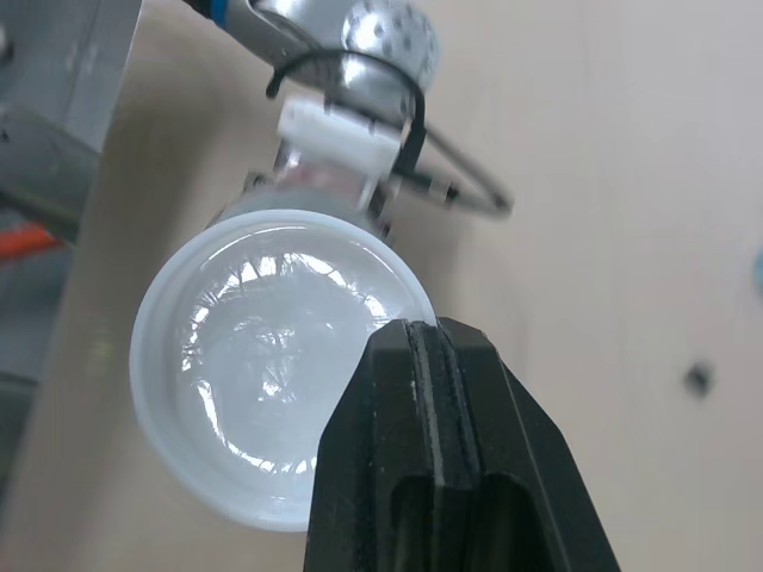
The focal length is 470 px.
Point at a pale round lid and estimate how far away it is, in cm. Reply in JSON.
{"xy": [255, 322], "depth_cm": 11.0}
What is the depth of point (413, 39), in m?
0.238
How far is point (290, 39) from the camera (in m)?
0.256
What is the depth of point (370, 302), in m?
0.110
